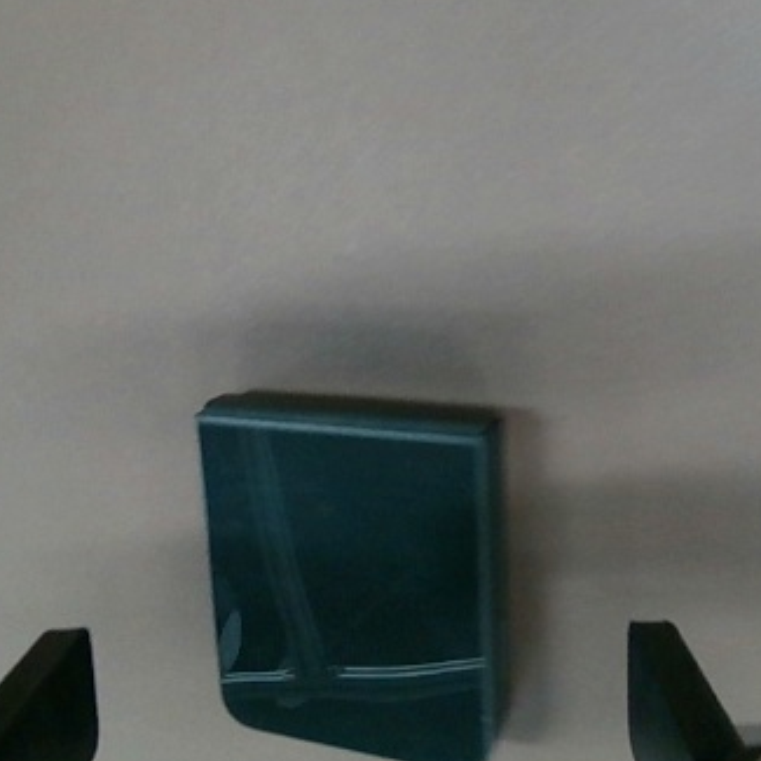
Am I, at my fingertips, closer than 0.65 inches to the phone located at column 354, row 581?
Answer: Nope
